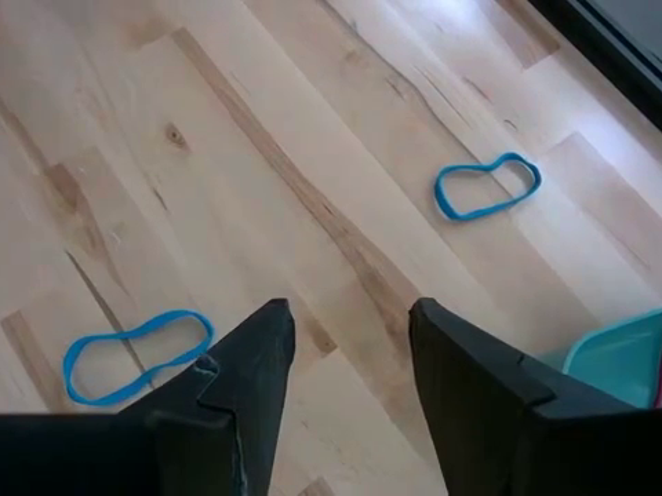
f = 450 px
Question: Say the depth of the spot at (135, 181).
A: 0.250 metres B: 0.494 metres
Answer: A

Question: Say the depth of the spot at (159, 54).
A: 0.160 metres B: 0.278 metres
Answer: B

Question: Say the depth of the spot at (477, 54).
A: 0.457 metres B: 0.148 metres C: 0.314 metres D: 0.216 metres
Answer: C

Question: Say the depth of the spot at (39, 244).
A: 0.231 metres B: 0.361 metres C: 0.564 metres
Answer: A

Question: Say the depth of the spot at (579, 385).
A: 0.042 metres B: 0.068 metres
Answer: B

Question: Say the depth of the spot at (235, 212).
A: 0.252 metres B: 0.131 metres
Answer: A

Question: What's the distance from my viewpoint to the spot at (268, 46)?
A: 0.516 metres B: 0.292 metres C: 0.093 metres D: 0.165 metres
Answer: B

